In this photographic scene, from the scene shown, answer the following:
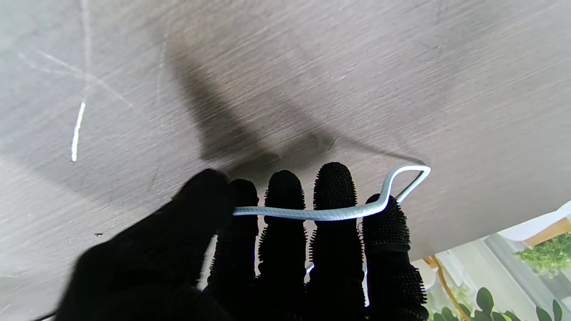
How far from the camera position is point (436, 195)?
0.728 feet

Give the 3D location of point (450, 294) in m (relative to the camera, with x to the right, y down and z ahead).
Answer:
(0.320, 0.233, 0.450)

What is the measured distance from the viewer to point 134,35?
0.226 ft

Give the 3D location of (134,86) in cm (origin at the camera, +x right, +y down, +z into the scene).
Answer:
(-4.8, -2.8, 8.1)

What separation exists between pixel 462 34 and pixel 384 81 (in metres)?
0.032

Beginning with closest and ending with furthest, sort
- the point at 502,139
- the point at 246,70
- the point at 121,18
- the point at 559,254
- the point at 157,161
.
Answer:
1. the point at 121,18
2. the point at 246,70
3. the point at 157,161
4. the point at 502,139
5. the point at 559,254

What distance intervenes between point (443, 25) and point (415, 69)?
17 millimetres

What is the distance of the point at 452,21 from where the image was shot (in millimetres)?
88

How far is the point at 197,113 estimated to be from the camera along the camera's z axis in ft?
0.313

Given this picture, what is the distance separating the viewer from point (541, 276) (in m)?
0.417

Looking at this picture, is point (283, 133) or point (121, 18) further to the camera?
point (283, 133)

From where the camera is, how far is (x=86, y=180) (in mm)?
110

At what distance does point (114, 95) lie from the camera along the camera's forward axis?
0.082m

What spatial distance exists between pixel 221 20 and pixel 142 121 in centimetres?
4.8

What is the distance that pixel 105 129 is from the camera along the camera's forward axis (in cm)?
9.1

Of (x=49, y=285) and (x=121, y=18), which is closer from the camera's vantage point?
(x=121, y=18)

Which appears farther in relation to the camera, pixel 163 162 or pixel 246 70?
pixel 163 162

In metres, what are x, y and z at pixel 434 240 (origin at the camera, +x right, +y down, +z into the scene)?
(0.238, 0.108, 0.372)

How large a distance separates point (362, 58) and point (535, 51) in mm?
88

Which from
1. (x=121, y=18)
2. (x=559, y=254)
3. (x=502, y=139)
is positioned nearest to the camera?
(x=121, y=18)

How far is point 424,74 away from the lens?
0.346ft

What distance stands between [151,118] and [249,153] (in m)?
0.046

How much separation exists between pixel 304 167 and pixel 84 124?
0.102 m
